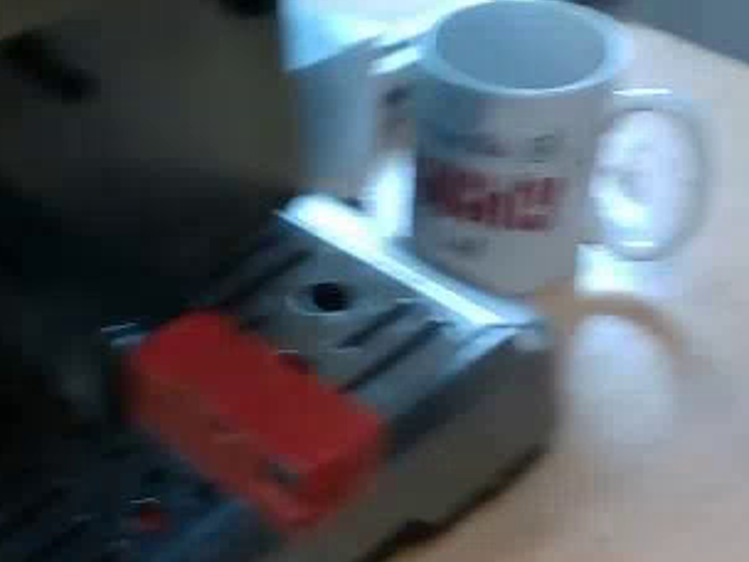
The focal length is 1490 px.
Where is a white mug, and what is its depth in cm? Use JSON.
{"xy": [521, 99], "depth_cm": 55.0}
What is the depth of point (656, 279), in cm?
61.2
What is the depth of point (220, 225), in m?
0.54
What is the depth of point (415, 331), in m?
0.50
